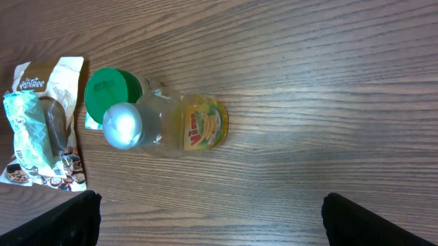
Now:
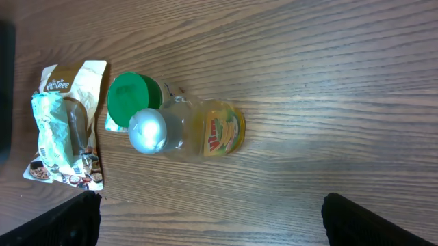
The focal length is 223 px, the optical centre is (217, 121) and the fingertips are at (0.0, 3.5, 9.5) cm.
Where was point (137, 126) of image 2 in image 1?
[111, 121]
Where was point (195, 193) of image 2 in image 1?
[180, 188]
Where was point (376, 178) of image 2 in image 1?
[356, 165]
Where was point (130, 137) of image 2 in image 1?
[104, 132]
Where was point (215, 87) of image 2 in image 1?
[197, 81]
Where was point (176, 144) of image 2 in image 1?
[153, 138]
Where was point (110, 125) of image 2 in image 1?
[90, 123]
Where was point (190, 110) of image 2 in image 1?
[168, 104]
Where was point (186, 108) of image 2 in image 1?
[164, 101]
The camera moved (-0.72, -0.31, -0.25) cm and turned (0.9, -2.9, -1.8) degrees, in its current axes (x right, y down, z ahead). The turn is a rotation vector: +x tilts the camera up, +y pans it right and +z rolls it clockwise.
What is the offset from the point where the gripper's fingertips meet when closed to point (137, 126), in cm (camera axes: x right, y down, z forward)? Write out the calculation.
Match in image 1: (111, 121)
Lens distortion: small
Without the rotation = (111, 121) rotated by (-0.9, 2.9, 1.8) degrees = (125, 121)
Disparity in x = 125 − 137 = -12 px
Pixels from centre = 125 − 217 = -92 px
Depth = (focal length × move right − pixels from centre × move ahead) ÷ disparity = (223 × (-0.72) − (-92) × (-0.25)) ÷ (-12) = (-160.56 − 23) ÷ (-12) = -183.56 ÷ (-12) = 15.3 cm
Right of the camera = (x − centre x) × depth ÷ focal length = (137 − 217) × 15.3 ÷ 223 = -5.5 cm
Down from the camera = (y − centre y) × depth ÷ focal length = (126 − 121) × 15.3 ÷ 223 = 0.3 cm
Offset = (right, down, depth) − fingertips = (-5.5, 0.3, 15.3) − (0.0, 3.5, 9.5) = (-5.5, -3.2, 5.8) cm
Would the fingertips close on that exact spot? no
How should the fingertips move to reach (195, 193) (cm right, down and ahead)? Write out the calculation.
Match in image 1: (180, 188)
Lens distortion: small
Without the rotation = (180, 188) rotated by (-0.9, 2.9, 1.8) degrees = (189, 190)
Disparity in x = 189 − 195 = -6 px, too small to triangulate
Estimated depth ≈ 31.0 cm
Right of the camera = (x − centre x) × depth ÷ focal length = (195 − 217) × 31.0 ÷ 223 = -3.1 cm
Down from the camera = (y − centre y) × depth ÷ focal length = (193 − 121) × 31.0 ÷ 223 = 10.0 cm
Offset = (right, down, depth) − fingertips = (-3.1, 10.0, 31.0) − (0.0, 3.5, 9.5) = (-3.1, 6.5, 21.5) cm
Would the fingertips close on that exact spot? no
